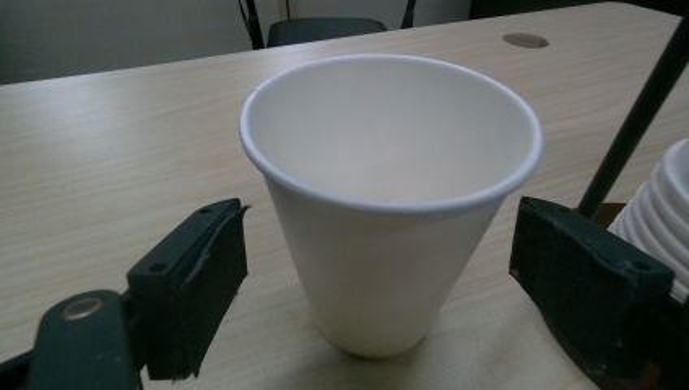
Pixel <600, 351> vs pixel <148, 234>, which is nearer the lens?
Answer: I'd say pixel <600, 351>.
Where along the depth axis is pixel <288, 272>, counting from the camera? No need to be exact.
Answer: It's 16 centimetres away.
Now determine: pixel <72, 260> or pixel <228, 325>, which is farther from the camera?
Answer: Pixel <72, 260>.
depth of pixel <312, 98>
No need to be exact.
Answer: The depth is 12 centimetres.
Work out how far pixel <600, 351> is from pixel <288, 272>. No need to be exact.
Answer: Close to 12 centimetres.
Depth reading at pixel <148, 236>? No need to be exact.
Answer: It's about 18 centimetres away.
